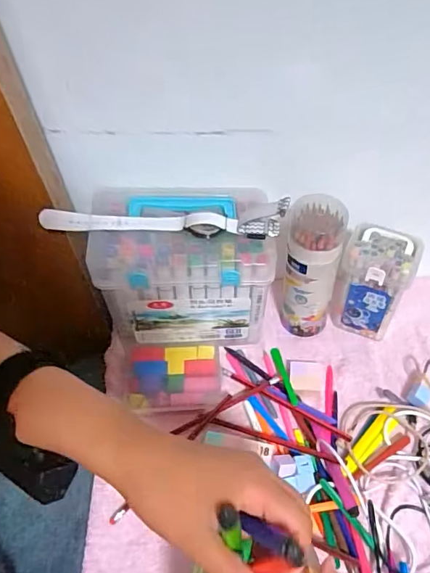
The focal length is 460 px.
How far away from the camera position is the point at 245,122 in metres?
0.504

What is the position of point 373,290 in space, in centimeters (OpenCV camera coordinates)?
(19.4, 0.7, 53.8)

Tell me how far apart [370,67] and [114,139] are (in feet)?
0.900

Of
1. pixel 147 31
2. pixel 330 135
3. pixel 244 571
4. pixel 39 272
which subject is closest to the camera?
pixel 244 571

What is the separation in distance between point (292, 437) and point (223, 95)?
0.372 metres

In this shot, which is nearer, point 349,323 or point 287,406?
point 287,406

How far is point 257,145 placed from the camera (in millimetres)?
535

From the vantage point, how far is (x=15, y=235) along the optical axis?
536 mm

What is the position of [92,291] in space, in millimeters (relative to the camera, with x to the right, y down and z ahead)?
(-140, 12, 575)

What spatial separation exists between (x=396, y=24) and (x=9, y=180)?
0.375 m

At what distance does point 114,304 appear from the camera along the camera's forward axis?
53.5cm

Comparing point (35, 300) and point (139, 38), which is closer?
point (139, 38)

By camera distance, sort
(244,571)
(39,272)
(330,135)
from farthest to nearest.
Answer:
1. (39,272)
2. (330,135)
3. (244,571)

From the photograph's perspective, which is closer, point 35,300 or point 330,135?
point 330,135

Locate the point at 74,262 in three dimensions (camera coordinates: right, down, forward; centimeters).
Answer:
(-15.3, -2.1, 55.6)

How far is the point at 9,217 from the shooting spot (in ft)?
1.722

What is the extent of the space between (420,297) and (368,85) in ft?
1.079

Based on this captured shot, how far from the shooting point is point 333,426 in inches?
19.94

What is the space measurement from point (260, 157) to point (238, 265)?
143 mm

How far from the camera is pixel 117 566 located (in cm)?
45.0

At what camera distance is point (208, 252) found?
50.6cm

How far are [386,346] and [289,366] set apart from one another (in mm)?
140

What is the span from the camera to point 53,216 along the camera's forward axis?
20.10 inches
